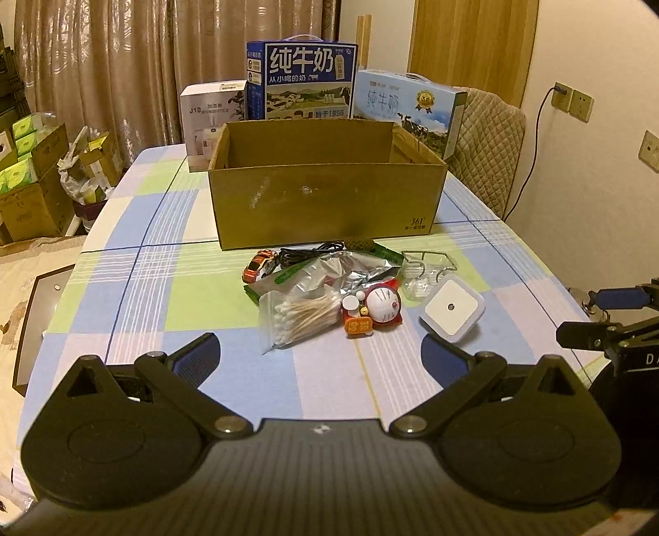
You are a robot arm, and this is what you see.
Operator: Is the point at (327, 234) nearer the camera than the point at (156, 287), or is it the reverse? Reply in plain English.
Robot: The point at (156, 287), by the look of it.
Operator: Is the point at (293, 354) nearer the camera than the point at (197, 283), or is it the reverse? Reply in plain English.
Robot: The point at (293, 354), by the look of it.
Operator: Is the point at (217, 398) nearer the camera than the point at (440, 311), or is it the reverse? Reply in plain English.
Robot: The point at (217, 398), by the look of it.
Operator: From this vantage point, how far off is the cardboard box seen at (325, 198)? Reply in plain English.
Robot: The cardboard box seen at (325, 198) sits about 16.1 inches away.
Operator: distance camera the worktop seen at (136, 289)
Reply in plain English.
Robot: 14.4 inches or so.
